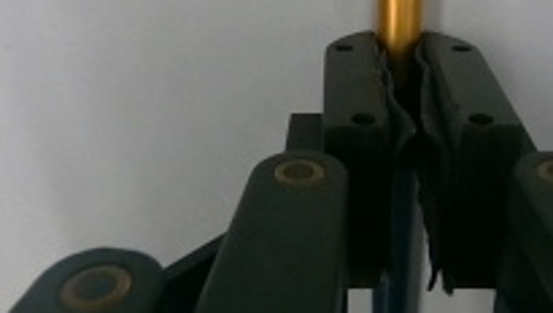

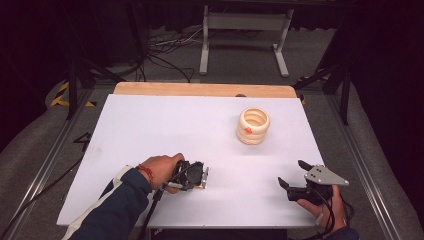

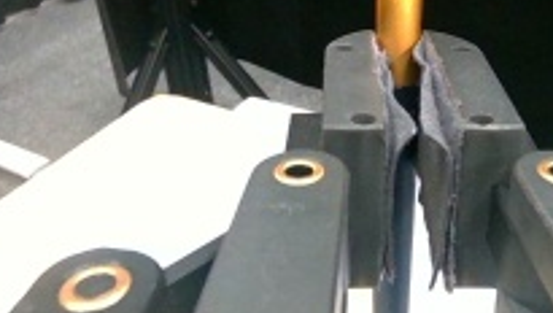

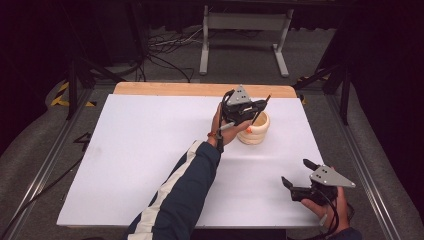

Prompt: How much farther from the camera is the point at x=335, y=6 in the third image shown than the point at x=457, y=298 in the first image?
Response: 101.4cm

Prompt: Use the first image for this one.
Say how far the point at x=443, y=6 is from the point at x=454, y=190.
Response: 3.4cm

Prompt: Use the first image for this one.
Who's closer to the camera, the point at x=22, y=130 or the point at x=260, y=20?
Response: The point at x=260, y=20

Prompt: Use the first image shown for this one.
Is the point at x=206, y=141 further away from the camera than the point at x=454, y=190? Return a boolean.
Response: True

